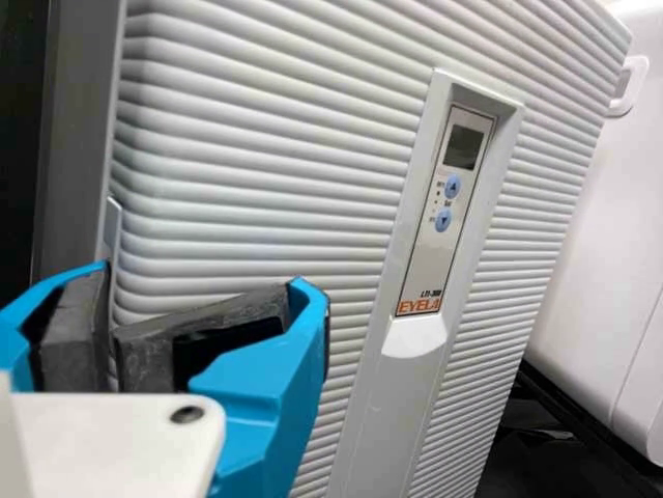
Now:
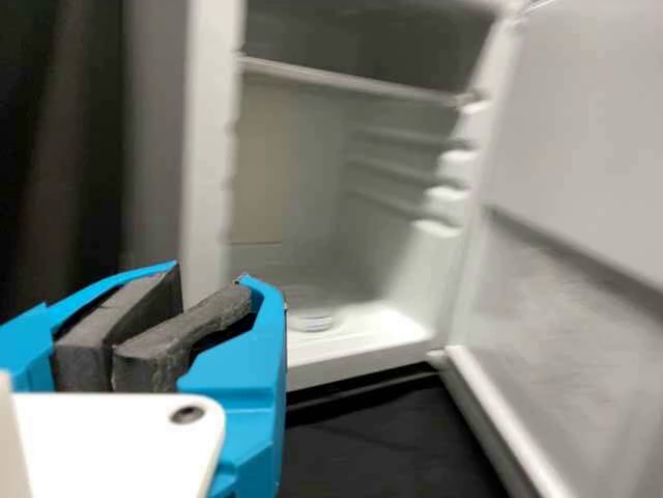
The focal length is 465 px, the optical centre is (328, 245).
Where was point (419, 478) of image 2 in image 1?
out of view
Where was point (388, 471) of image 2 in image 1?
out of view
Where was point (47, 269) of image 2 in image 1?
out of view
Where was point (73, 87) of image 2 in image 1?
out of view
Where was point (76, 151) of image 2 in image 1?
out of view
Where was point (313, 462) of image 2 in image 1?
out of view
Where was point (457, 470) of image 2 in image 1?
out of view
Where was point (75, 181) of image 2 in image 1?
out of view
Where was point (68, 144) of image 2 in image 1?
out of view
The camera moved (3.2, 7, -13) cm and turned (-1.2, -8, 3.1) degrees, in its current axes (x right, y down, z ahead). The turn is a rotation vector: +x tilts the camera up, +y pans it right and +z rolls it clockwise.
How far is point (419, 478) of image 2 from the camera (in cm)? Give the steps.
In image 1: out of view, so can't triangulate
Depth ≈ 43.5 cm
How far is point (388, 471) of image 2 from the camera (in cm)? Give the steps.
In image 1: out of view, so can't triangulate
Depth ≈ 43.6 cm
